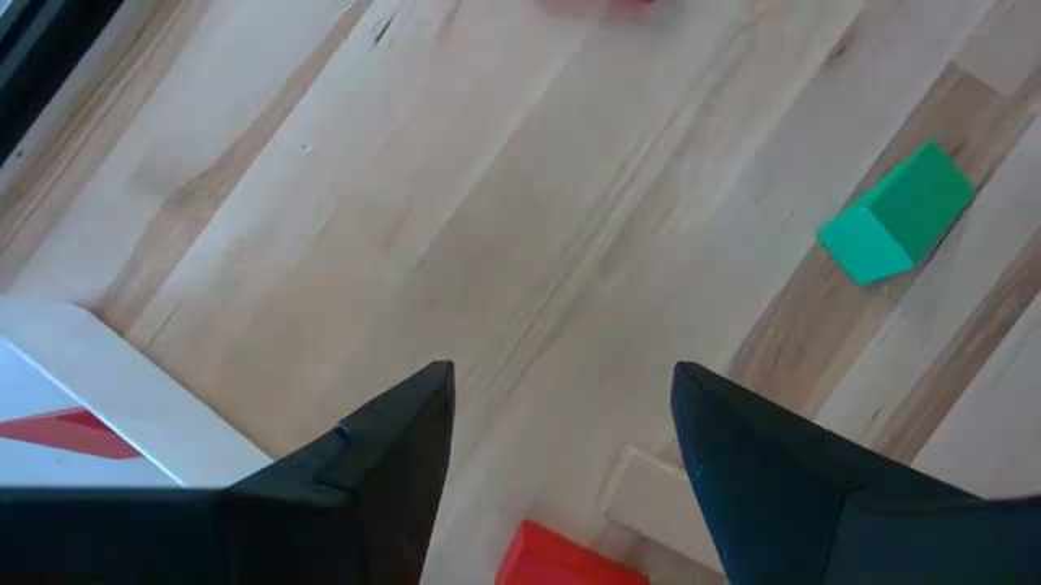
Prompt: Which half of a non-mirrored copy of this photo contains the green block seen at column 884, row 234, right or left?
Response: Right.

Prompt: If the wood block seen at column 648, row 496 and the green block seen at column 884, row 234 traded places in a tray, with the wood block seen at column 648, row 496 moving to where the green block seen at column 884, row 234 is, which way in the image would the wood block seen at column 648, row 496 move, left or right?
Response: Right.

